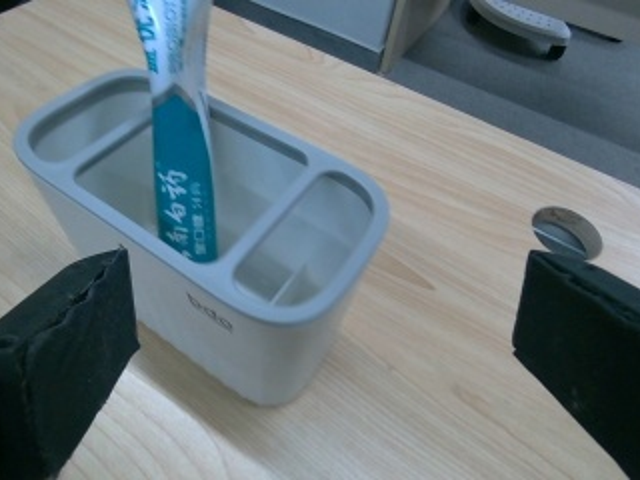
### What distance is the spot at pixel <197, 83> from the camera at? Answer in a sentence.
In this image, the depth of the spot at pixel <197, 83> is roughly 0.17 m.

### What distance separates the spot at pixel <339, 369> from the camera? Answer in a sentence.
From the viewpoint of this photo, the spot at pixel <339, 369> is 0.24 m away.

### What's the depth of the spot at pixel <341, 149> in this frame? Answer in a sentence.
Judging by eye, the spot at pixel <341, 149> is 0.35 m from the camera.

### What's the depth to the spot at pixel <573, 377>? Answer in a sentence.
Looking through the camera, the spot at pixel <573, 377> is about 0.08 m away.

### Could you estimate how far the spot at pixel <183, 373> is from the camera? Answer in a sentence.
The spot at pixel <183, 373> lies at roughly 0.23 m from the camera.

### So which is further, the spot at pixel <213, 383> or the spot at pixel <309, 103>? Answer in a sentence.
Checking the spot at pixel <213, 383> against the spot at pixel <309, 103>, the farther from the camera turns out to be the spot at pixel <309, 103>.

